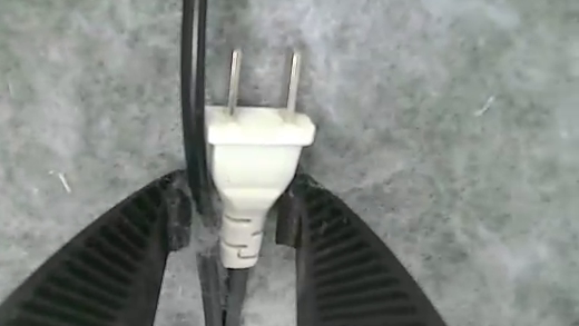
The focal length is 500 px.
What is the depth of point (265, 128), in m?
0.10
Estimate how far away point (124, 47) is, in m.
0.11
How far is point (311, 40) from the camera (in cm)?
10.7
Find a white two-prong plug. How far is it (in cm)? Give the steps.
Location: (254, 147)
Edges: (210, 162), (299, 153)
Apparent span = sqrt((299 - 210)^2 + (162 - 153)^2) = 89 px
Physical span: about 1.9 cm
Depth = focal length * physical span / apparent span = 500 * 1.9 / 89 = 10.7 cm
